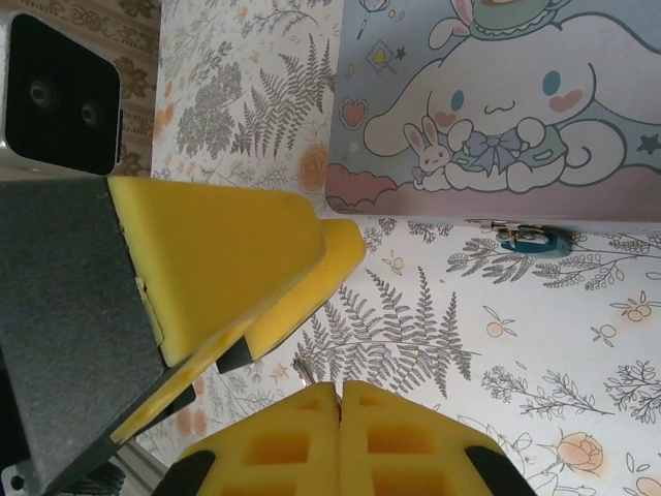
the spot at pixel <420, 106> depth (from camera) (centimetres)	17.1
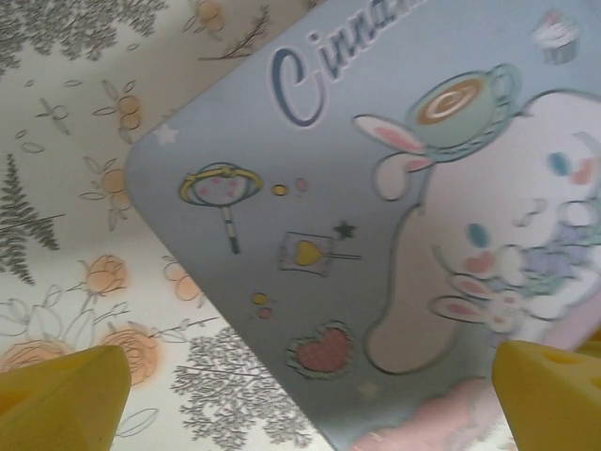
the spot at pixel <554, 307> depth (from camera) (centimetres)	10.5
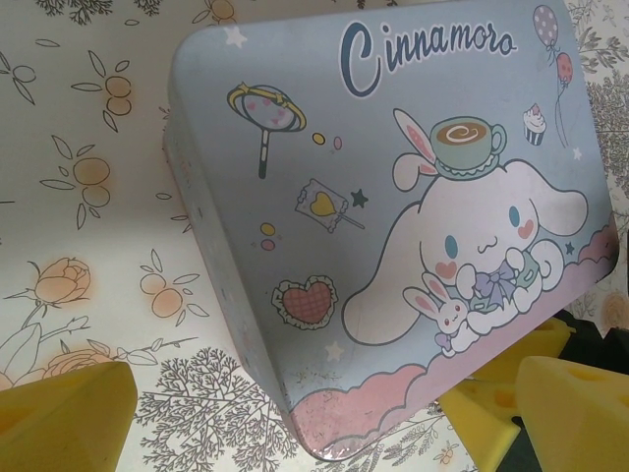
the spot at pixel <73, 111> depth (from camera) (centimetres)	15.0
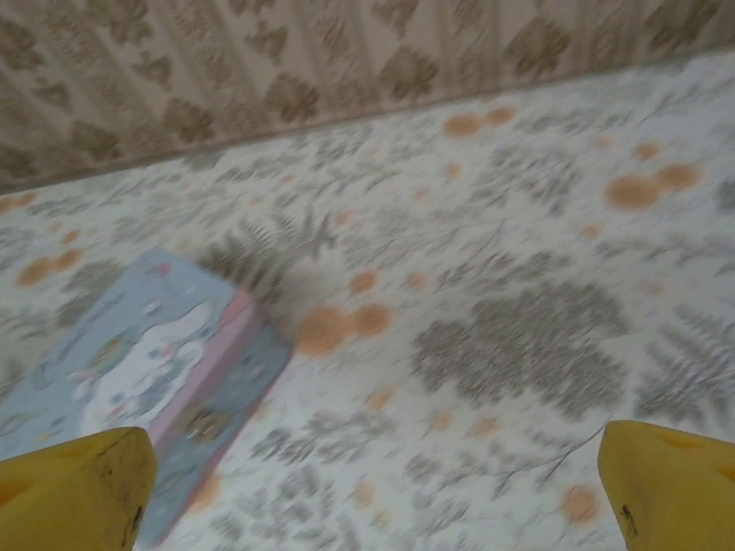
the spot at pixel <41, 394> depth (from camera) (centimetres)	29.8
